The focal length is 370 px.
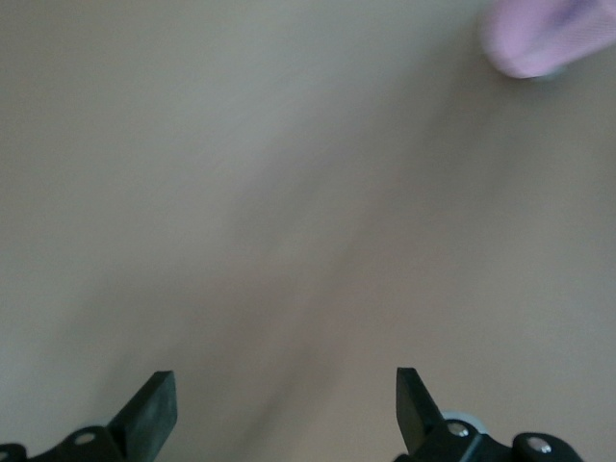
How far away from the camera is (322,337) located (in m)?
0.292

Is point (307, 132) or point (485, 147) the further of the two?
point (485, 147)

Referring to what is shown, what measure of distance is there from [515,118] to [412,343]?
22.4 centimetres

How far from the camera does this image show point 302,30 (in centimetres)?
28.3

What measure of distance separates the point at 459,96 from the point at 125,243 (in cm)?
29.3

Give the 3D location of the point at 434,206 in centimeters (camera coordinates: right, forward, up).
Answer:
(10.5, 31.7, 2.4)

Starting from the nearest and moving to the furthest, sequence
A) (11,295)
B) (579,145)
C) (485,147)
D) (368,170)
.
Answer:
(11,295) < (368,170) < (485,147) < (579,145)

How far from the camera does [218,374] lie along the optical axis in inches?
10.63

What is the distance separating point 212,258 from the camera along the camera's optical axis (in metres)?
0.268

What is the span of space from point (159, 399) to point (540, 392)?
0.362m

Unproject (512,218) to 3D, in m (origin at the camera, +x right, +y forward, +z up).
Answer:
(0.185, 0.340, 0.016)

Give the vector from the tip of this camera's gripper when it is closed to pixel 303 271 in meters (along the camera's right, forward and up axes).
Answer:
(0.005, 0.122, 0.034)

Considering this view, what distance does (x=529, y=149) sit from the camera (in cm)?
34.5

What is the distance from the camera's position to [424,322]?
1.039ft

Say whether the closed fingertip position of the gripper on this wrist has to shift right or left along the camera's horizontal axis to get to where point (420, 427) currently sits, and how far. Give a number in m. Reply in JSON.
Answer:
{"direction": "right", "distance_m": 0.044}

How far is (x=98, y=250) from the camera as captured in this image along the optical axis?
24.7 centimetres

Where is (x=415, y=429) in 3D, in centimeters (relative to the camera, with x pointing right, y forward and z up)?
(3.4, 12.1, -6.4)

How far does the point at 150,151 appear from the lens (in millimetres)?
255

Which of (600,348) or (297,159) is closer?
(297,159)

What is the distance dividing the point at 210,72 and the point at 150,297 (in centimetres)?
16.4

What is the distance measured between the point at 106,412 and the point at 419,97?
0.334m

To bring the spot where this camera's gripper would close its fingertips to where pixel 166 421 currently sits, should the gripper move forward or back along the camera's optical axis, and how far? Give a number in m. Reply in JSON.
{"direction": "back", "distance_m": 0.024}

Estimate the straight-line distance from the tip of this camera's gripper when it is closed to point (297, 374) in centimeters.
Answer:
13.1

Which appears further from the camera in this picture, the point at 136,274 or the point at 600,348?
the point at 600,348

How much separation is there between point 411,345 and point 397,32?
260 millimetres

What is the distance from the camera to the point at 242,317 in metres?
0.274

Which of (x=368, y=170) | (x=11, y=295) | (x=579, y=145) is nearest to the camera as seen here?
(x=11, y=295)
